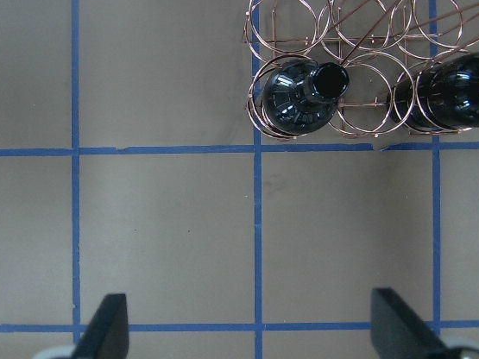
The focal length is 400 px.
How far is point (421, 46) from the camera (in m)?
0.53
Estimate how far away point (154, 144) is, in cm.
53.6
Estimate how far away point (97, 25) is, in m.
0.54
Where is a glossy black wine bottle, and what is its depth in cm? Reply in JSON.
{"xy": [304, 91], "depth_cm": 30.5}
